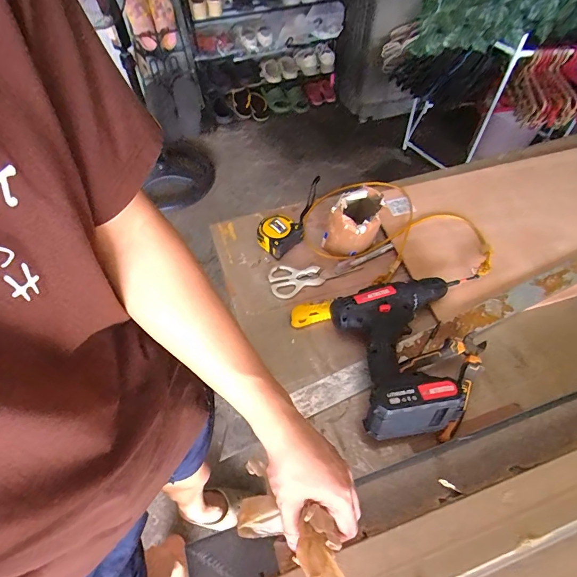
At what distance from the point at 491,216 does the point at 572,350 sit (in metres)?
0.256

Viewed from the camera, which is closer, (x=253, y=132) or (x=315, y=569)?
(x=315, y=569)

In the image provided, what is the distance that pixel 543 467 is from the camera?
1.397 ft

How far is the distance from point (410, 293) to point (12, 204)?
47.4 cm

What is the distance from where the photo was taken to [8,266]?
0.733 ft

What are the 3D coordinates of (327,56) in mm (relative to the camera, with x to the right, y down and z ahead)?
(206, -1223, 2000)

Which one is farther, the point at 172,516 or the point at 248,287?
the point at 172,516

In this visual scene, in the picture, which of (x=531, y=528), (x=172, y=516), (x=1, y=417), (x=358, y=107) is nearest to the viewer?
(x=1, y=417)

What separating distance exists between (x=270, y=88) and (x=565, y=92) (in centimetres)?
139.1

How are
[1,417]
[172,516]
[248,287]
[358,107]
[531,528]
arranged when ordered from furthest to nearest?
[358,107] > [172,516] > [248,287] > [531,528] > [1,417]

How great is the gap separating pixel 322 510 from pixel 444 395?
0.176 metres

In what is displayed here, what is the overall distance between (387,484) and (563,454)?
0.677 feet

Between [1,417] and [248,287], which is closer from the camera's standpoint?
[1,417]

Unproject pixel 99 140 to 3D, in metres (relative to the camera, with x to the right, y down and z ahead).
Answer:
(-0.131, -0.102, 0.263)

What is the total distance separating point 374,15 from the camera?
172.3cm

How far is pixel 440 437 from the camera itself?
469 mm

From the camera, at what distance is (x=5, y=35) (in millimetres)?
181

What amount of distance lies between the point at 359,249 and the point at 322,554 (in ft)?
1.361

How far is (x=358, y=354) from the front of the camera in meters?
0.539

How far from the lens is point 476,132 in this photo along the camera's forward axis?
1.958 m

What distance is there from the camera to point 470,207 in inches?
27.10

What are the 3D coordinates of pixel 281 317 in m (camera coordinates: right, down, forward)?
(-0.011, 0.045, 0.587)

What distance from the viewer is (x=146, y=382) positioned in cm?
41.9
